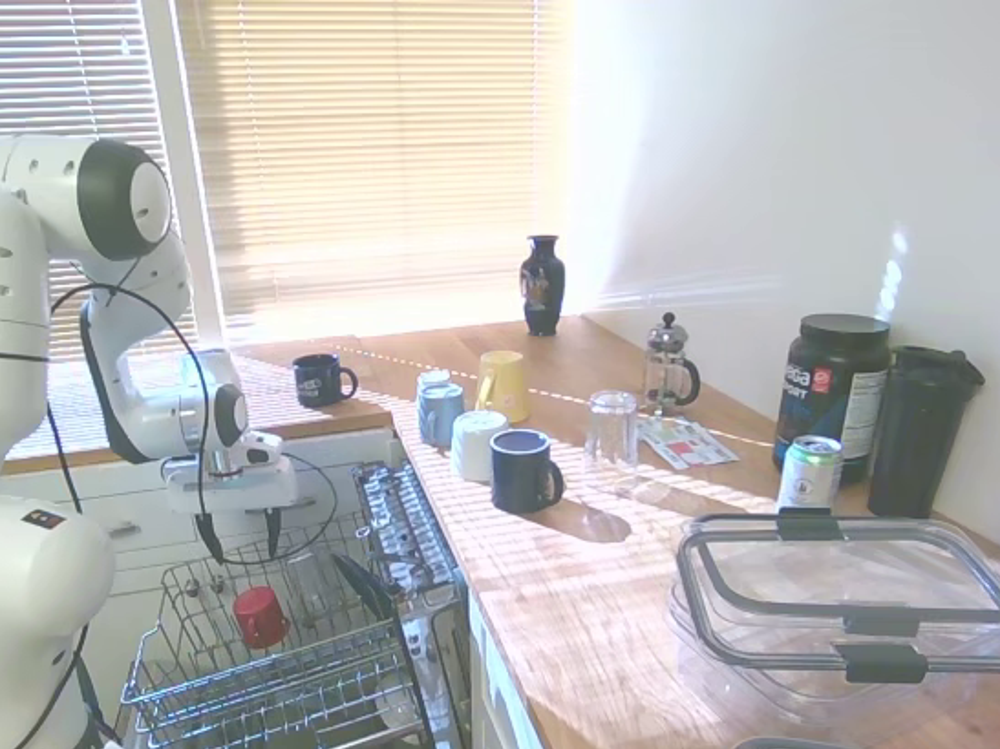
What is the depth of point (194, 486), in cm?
111.1
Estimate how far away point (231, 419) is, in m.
0.968
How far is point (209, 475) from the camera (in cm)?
109.8
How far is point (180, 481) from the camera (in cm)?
110.5
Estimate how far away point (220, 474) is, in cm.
108.6
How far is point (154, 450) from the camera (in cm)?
96.3
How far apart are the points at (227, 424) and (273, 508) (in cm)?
21.0
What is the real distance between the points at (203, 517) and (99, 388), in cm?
30.9
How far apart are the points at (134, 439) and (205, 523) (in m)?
0.233
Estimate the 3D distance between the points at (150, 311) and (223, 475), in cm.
35.2
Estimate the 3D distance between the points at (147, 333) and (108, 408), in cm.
15.5
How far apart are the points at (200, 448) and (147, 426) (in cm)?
7.3
